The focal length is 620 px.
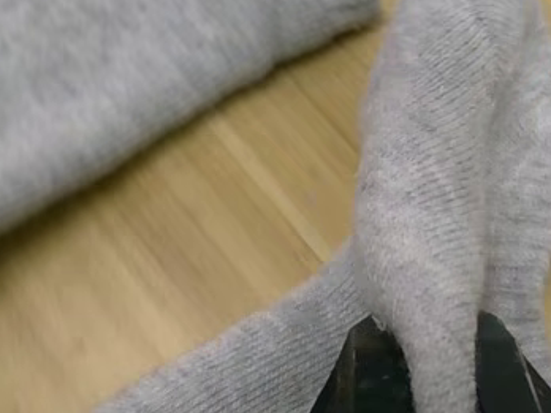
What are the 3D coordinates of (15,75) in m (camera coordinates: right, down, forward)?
(-0.049, -0.025, 0.129)

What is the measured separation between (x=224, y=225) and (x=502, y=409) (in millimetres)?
71

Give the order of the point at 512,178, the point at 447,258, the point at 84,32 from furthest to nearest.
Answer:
the point at 84,32
the point at 512,178
the point at 447,258

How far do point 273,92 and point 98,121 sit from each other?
0.034 meters

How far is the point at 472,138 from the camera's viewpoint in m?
0.096

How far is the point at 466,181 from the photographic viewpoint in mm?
92

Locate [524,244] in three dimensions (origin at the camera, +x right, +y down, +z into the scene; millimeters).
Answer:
(43, 6, 102)

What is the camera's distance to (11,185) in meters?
0.118

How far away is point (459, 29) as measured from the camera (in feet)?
0.334

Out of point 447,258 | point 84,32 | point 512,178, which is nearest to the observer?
point 447,258

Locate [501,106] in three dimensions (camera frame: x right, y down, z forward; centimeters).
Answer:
(4.0, -1.8, 10.7)

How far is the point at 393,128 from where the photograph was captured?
0.315 feet

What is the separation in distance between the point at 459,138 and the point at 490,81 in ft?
0.046

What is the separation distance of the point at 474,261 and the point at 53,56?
0.301 ft

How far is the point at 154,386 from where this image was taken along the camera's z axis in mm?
94

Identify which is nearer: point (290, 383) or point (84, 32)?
point (290, 383)

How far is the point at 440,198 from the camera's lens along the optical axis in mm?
89

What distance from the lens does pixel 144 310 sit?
11.7 centimetres

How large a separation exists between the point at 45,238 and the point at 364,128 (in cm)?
6.4

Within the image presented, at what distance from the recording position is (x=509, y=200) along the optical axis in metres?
0.105

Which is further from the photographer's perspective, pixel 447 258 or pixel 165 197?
pixel 165 197
